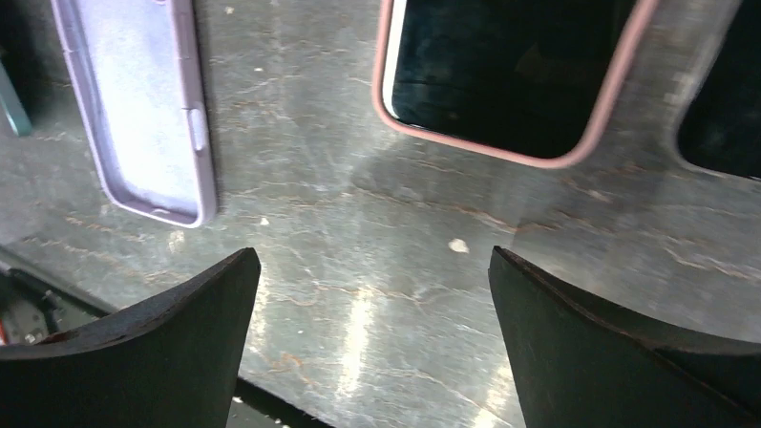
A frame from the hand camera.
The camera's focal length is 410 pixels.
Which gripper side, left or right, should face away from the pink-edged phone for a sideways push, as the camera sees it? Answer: left
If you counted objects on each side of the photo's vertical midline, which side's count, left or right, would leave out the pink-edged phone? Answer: left
